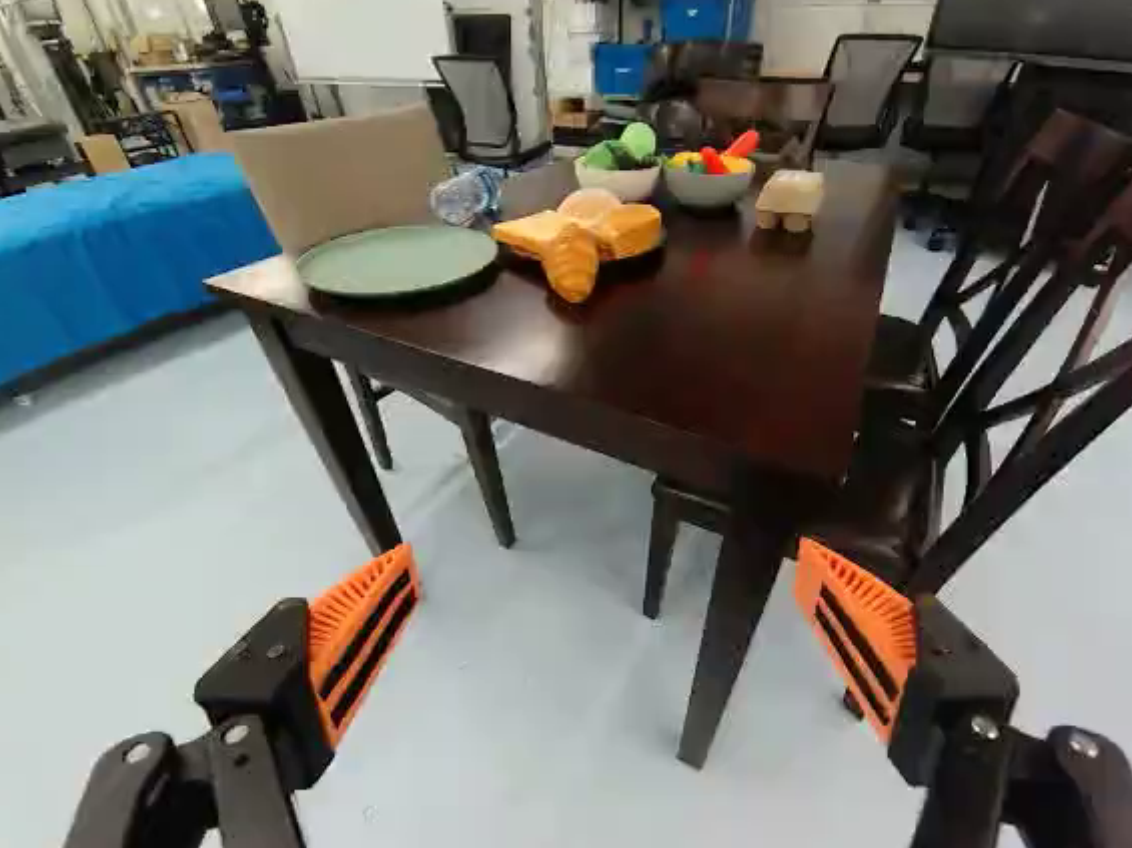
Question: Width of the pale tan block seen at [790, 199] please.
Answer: 9.4 centimetres

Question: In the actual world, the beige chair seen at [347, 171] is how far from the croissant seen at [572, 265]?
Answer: 83.1 centimetres

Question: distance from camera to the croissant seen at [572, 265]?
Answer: 53.9 centimetres

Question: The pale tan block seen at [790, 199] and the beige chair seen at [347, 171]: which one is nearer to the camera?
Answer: the pale tan block

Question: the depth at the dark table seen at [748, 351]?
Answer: 46.6 centimetres

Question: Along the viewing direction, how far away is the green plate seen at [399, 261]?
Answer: 64.8 centimetres

